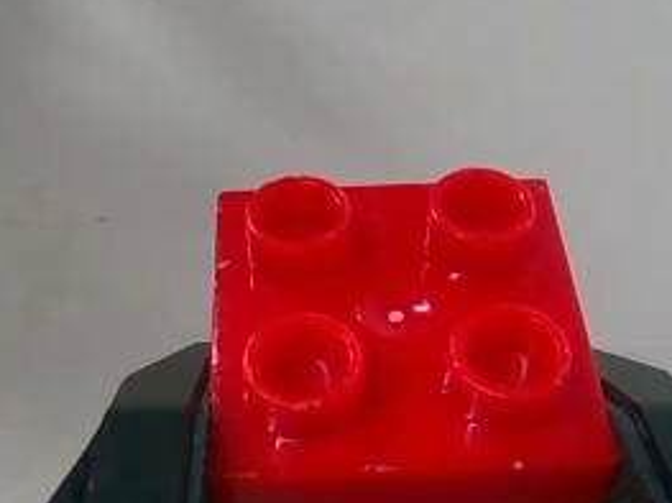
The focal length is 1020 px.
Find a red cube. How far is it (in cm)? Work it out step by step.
Location: (415, 448)
Opposite edges: (213, 423), (604, 406)
Apparent span = √((604 − 213)² + (423 − 406)²) = 391 px
Actual span ≈ 2.9 cm
Distance from the camera = focal length × actual span / apparent span = 1020 × 2.9 / 391 = 7.6 cm
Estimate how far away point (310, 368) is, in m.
0.077
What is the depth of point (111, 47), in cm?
16.8
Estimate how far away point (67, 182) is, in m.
0.150
